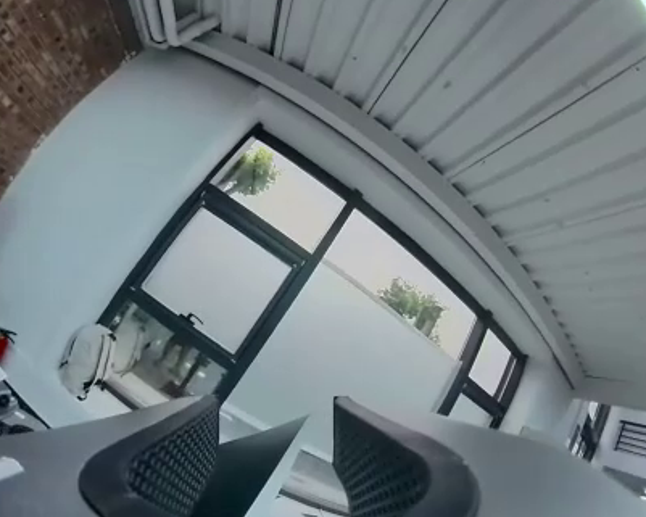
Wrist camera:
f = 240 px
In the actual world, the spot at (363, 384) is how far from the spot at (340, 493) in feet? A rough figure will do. Straight-line distance, the spot at (363, 384) to the spot at (340, 493): 3 ft.
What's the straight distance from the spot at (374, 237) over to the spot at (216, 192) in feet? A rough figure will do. The distance of the spot at (374, 237) from the spot at (216, 192) is about 4 ft.
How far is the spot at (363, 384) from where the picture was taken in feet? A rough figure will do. In camera coordinates, the spot at (363, 384) has a depth of 6 ft.
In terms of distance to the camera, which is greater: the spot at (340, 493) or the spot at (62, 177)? Given the spot at (340, 493) and the spot at (62, 177), the farther one from the lens is the spot at (340, 493).
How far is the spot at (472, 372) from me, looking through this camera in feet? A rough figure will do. The photo places the spot at (472, 372) at a depth of 7 ft.
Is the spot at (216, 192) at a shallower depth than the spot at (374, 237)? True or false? true
